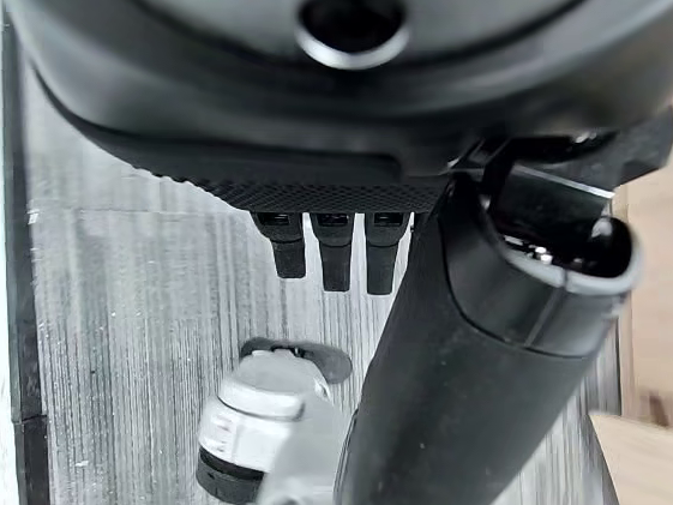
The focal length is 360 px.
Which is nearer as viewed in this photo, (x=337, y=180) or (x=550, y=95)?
(x=550, y=95)

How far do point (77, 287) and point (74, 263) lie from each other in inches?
1.27

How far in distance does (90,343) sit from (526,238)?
59.9 centimetres

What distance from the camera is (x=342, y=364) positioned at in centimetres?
62.0

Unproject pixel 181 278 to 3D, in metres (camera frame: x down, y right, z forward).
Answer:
(0.040, -0.225, 0.561)

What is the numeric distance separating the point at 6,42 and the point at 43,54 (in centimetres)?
62.8

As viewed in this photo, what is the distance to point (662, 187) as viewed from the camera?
0.740m

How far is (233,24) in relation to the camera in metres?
0.045

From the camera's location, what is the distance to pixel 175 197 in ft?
1.875

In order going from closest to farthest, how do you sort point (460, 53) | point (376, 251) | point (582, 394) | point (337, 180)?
point (460, 53) < point (337, 180) < point (376, 251) < point (582, 394)

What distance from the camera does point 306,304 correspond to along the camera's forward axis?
61.3 cm

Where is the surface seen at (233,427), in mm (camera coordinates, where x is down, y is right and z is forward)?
(128, -75, 268)

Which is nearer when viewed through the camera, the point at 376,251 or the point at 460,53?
the point at 460,53

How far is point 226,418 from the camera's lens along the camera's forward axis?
272 mm

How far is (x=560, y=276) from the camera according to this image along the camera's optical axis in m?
0.046

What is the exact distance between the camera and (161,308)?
0.549 m

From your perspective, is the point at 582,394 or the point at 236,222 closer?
the point at 236,222

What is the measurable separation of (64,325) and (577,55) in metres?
0.622

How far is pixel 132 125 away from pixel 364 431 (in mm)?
64

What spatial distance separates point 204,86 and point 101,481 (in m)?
0.637

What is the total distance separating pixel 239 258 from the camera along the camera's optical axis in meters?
0.589

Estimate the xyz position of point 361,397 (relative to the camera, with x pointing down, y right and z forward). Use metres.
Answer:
(0.029, 0.005, 0.071)

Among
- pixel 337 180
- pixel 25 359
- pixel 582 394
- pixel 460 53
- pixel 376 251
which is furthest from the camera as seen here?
pixel 582 394
